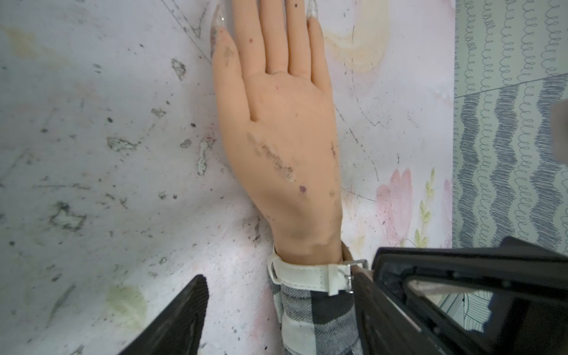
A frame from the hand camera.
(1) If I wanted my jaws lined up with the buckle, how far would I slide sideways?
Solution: right: 4.3 centimetres
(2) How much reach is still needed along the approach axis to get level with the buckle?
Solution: approximately 2.4 centimetres
